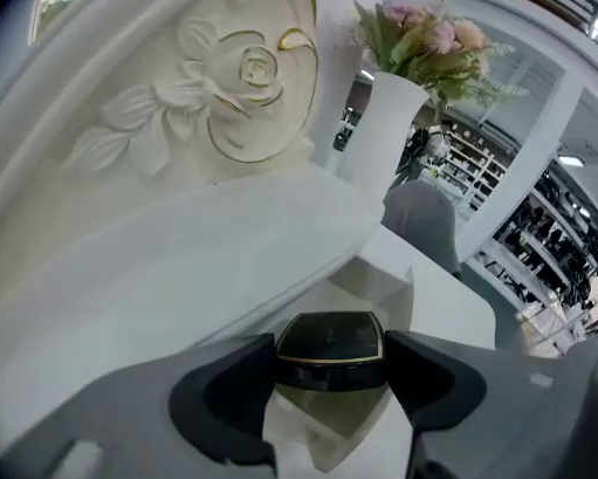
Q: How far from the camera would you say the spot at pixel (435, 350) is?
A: 58mm.
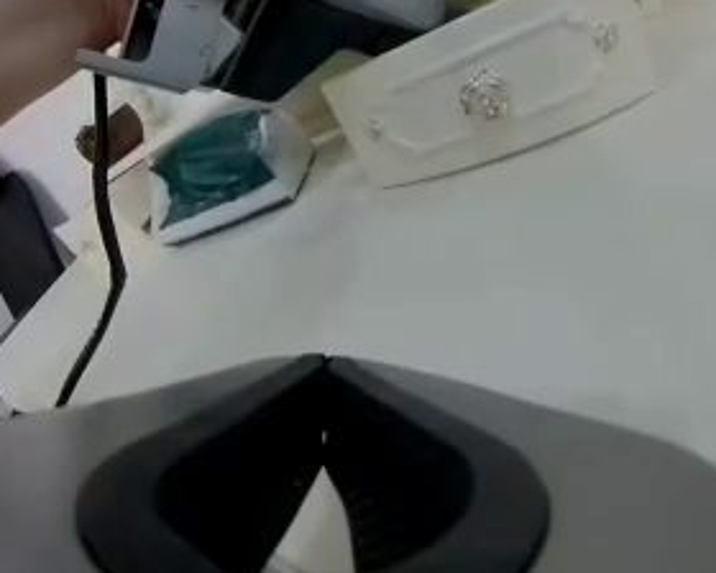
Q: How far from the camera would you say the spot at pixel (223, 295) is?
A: 258mm.
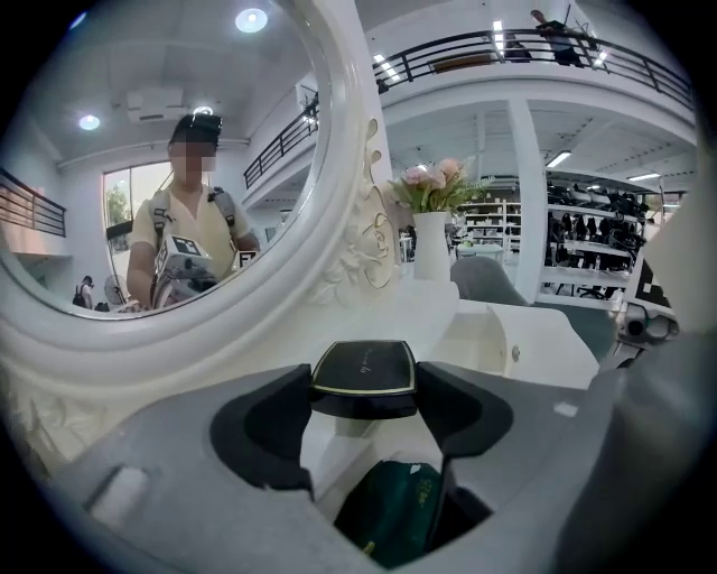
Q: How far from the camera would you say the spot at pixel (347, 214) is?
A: 211mm.
